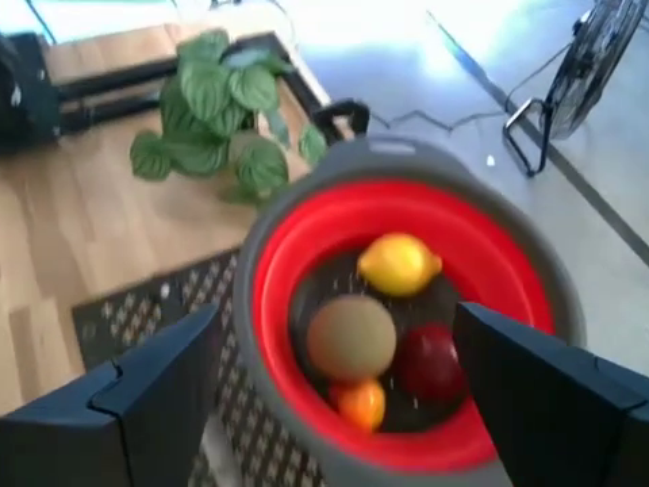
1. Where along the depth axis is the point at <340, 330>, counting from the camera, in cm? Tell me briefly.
About 25.3 centimeters from the camera.
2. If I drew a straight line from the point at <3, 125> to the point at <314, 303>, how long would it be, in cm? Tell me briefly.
Roughly 44.8 centimeters in a straight line.
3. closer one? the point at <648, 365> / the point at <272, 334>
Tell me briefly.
The point at <272, 334>, I think.
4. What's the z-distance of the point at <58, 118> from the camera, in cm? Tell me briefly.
Estimated at 52.1 centimeters.
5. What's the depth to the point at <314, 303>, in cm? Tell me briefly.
Its depth is about 31.1 centimeters.
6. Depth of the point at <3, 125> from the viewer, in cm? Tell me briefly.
It's roughly 49.1 centimeters from the lens.
